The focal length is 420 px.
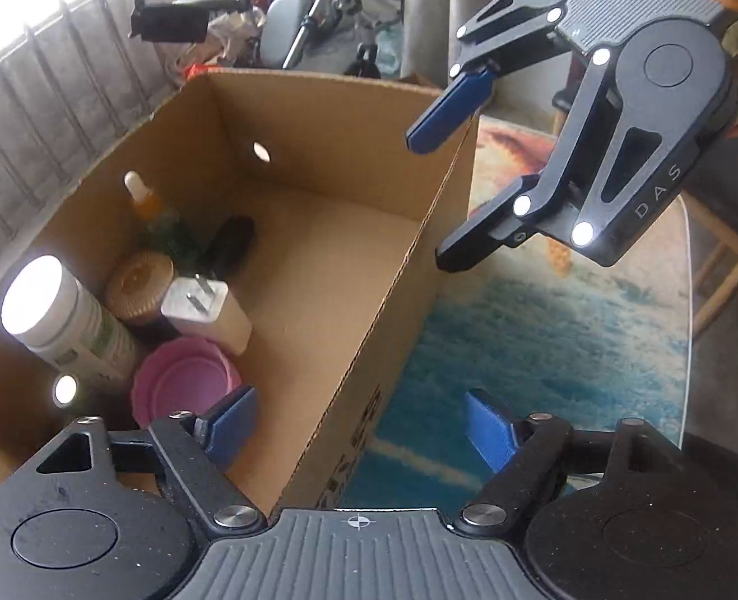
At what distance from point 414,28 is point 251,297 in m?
1.097

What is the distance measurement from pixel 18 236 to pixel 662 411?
1.836m

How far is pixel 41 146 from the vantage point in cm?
116.8

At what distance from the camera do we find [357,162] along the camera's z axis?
335 mm

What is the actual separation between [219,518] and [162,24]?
1217 mm

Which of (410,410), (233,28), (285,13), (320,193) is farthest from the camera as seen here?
(233,28)

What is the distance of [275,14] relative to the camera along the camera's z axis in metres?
0.907

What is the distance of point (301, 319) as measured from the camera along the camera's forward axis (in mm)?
322

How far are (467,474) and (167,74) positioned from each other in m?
1.932

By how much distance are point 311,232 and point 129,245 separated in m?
0.160

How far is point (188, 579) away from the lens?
4.7 centimetres

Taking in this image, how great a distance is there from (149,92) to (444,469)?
1891 mm

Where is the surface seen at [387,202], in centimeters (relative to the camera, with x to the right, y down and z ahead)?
(1.6, -8.5, 35.9)

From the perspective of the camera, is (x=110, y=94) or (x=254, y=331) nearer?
(x=254, y=331)

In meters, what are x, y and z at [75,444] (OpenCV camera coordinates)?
(-0.066, 0.033, 0.073)

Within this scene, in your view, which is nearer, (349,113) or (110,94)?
(349,113)

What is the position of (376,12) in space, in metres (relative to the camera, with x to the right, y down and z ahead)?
(0.027, -0.968, 1.171)

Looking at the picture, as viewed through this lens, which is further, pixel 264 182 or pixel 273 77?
pixel 264 182

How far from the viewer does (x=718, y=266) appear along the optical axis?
0.436m

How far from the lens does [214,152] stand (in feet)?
1.187

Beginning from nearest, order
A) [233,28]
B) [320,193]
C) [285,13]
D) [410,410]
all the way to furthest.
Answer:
[410,410] → [320,193] → [285,13] → [233,28]

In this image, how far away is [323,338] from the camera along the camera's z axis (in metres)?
0.311

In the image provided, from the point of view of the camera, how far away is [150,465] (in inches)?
3.18
